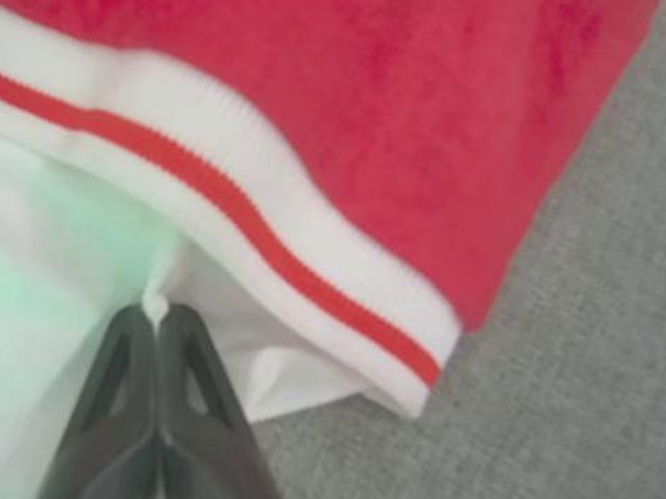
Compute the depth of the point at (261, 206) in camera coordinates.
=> 9.6 cm.
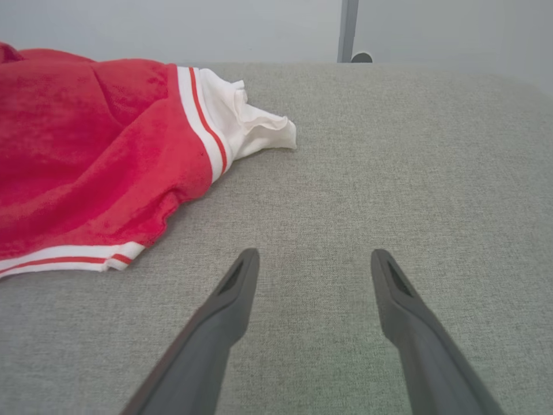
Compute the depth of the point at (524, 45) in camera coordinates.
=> 50.3 cm.
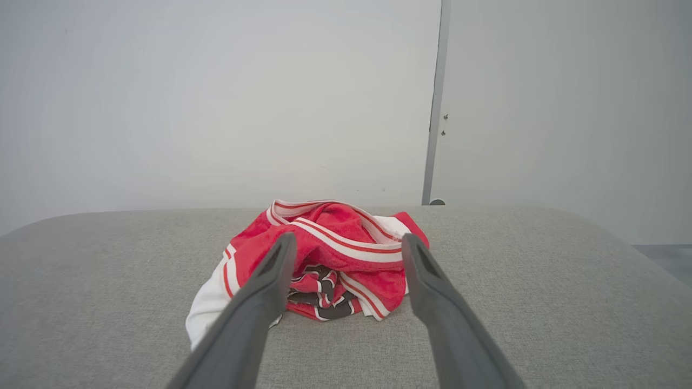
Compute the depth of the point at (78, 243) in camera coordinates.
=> 40.0 cm.
